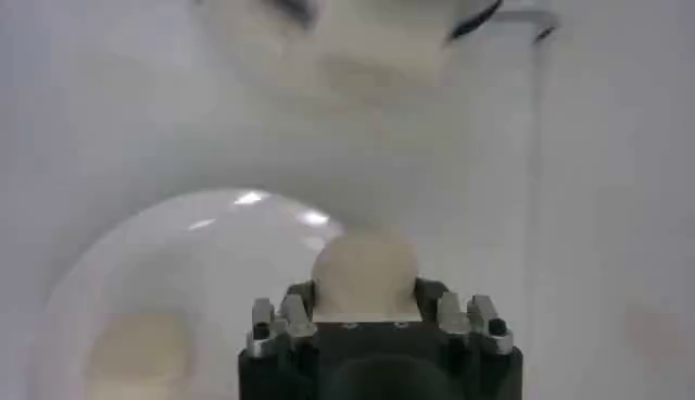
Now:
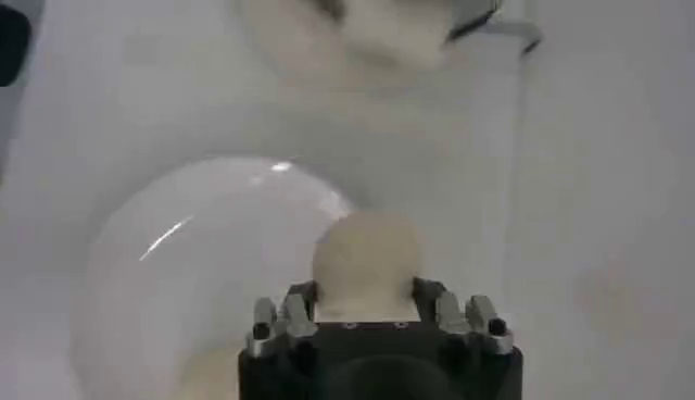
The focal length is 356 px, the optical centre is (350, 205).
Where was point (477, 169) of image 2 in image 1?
[490, 177]
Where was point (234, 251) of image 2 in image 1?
[214, 294]
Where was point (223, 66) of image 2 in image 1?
[190, 80]
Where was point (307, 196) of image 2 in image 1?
[296, 224]
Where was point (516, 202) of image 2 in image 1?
[536, 213]
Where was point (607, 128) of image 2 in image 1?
[636, 121]
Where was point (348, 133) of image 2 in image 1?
[340, 147]
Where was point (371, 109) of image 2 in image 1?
[367, 117]
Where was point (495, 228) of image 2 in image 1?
[514, 244]
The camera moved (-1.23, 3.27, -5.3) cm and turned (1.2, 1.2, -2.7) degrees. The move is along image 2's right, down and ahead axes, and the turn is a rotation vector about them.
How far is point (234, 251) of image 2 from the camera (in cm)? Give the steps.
In image 1: (214, 294)
Lens distortion: small
Without the rotation = (214, 294) rotated by (-1.2, -1.2, 2.7) degrees = (200, 296)
Disparity in y = 296 - 251 = 45 px
Pixels from centre = 296 - 205 = 91 px
Depth = (focal length * move down - pixels from centre * move ahead) / disparity = (356 * 3.27 - 91 * (-5.3)) / 45 = (1164.12 - (-482.3)) / 45 = 1646.42 / 45 = 36.6 cm
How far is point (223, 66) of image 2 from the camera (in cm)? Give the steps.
In image 1: (190, 80)
Lens distortion: small
Without the rotation = (190, 80) rotated by (-1.2, -1.2, 2.7) degrees = (188, 80)
Disparity in x = 188 - 223 = -35 px
Pixels from centre = 188 - 350 = -162 px
Depth = (focal length * move right - pixels from centre * move ahead) / disparity = (356 * (-1.23) - (-162) * (-5.3)) / (-35) = (-437.88 - 858.6) / (-35) = -1296.48 / (-35) = 37.0 cm
